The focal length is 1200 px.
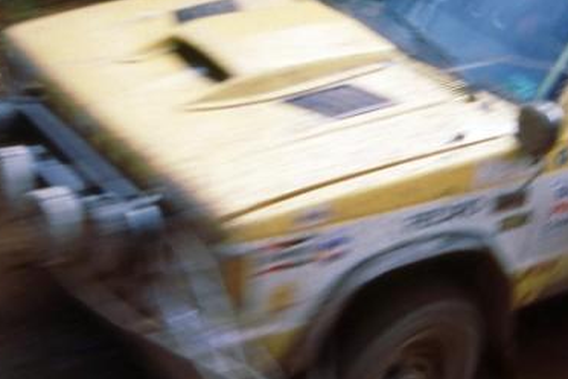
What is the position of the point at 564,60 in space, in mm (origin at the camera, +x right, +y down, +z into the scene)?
(1018, -472, 4301)

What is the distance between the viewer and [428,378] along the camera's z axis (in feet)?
14.3

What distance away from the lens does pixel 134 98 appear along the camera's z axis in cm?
423

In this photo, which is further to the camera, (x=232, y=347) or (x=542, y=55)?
(x=542, y=55)

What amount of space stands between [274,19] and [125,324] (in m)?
1.43

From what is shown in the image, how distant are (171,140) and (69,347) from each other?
4.45ft

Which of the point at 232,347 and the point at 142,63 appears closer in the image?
the point at 232,347

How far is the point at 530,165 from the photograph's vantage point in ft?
13.5

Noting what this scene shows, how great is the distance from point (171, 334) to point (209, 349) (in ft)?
0.49

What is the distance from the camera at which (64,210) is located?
3.75 metres

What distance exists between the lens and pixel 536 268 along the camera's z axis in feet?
14.4

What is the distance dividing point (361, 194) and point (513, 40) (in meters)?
1.11

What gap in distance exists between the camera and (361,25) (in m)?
4.76

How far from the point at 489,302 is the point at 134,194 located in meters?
1.36

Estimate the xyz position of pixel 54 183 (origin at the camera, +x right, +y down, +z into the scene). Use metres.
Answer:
(-0.75, -0.02, 4.04)

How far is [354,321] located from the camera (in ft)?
13.1

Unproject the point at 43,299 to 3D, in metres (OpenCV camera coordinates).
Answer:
(-1.03, 0.47, 5.27)

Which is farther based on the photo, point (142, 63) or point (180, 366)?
point (142, 63)

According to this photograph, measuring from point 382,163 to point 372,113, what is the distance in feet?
1.02

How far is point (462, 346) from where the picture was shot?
4.29 m

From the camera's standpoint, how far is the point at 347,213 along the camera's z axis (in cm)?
372
